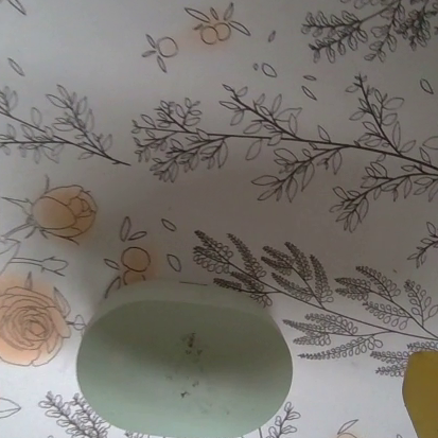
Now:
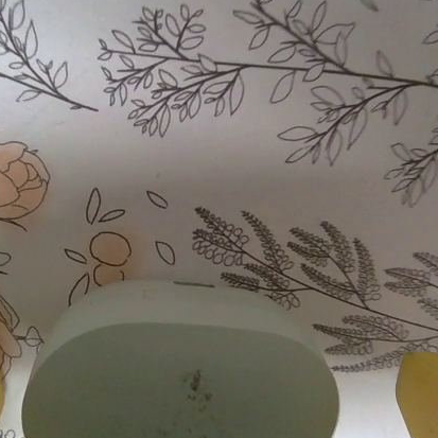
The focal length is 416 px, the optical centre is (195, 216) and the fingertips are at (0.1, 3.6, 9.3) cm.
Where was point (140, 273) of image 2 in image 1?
[156, 276]
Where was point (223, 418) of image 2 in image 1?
[211, 372]
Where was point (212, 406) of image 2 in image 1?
[202, 359]
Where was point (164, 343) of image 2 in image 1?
[172, 316]
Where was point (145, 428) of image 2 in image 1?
[156, 375]
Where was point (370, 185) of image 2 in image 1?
[319, 216]
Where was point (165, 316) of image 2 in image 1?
[173, 299]
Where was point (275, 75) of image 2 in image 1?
[248, 142]
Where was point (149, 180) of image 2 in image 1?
[163, 211]
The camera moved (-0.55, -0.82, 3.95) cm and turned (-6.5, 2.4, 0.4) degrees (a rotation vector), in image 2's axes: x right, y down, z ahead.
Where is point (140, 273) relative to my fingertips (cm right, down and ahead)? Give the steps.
In image 1: (156, 276)
Lens distortion: small
Without the rotation = (156, 276) rotated by (6.5, -2.4, -0.4) degrees = (139, 229)
Shift in y = 229 - 273 = -44 px
Pixels from centre = 229 - 216 = 13 px
Depth = (focal length * move down - pixels from centre * move ahead) / shift = (416 * (-0.82) - 13 * 3.95) / (-44) = (-341.12 - 51.35) / (-44) = -392.47 / (-44) = 8.9 cm
Right of the camera = (x - centre x) * depth / focal length = (140 - 195) * 8.9 / 416 = -1.2 cm
Down from the camera = (y - centre y) * depth / focal length = (273 - 216) * 8.9 / 416 = 1.2 cm
Offset = (right, down, depth) - fingertips = (-1.2, 1.2, 8.9) - (0.1, 3.6, 9.3) = (-1.3, -2.4, -0.4) cm
Between the fingers? no
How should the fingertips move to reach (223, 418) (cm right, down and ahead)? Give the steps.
In image 1: (211, 372)
Lens distortion: small
Without the rotation = (211, 372) rotated by (6.5, -2.4, -0.4) degrees = (194, 320)
Shift in y = 320 - 418 = -98 px
Pixels from centre = 320 - 216 = 104 px
Depth = (focal length * move down - pixels from centre * move ahead) / shift = (416 * (-0.82) - 104 * 3.95) / (-98) = (-341.12 - 410.8) / (-98) = -751.92 / (-98) = 7.7 cm
Right of the camera = (x - centre x) * depth / focal length = (223 - 195) * 7.7 / 416 = 0.5 cm
Down from the camera = (y - centre y) * depth / focal length = (418 - 216) * 7.7 / 416 = 3.7 cm
Offset = (right, down, depth) - fingertips = (0.5, 3.7, 7.7) - (0.1, 3.6, 9.3) = (0.4, 0.1, -1.6) cm
Between the fingers? yes
